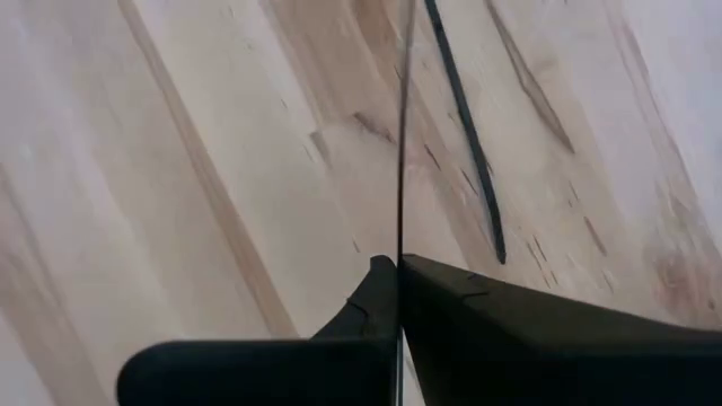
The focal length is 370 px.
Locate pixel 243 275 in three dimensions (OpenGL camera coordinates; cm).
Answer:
(-5.4, -3.2, -16.6)

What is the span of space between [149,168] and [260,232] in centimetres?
5.5

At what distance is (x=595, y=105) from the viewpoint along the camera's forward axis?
0.617 feet

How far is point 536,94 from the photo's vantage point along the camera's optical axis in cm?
18.3

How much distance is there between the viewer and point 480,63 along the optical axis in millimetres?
179

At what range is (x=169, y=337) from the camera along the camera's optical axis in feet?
0.530

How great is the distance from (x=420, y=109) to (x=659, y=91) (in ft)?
0.436

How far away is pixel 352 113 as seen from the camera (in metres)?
0.171

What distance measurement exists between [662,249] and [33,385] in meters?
0.309

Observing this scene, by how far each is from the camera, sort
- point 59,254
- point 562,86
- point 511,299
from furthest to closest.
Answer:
point 562,86 > point 59,254 > point 511,299

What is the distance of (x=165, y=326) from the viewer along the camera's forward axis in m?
0.161

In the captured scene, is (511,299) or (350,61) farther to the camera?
(350,61)

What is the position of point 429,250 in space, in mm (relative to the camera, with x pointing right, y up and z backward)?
(32, -22, -177)

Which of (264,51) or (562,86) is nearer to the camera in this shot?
(264,51)

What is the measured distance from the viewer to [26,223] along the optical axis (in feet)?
0.499

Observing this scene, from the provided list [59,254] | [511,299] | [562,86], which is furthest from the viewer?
[562,86]

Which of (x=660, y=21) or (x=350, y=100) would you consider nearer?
(x=350, y=100)

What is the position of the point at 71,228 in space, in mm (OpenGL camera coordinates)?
(-124, -10, -155)

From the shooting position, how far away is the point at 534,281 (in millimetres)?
185

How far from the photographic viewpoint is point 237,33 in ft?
0.534

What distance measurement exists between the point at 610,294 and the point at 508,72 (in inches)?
5.04

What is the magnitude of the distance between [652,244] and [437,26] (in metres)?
0.162

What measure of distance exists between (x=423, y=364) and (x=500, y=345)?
33mm
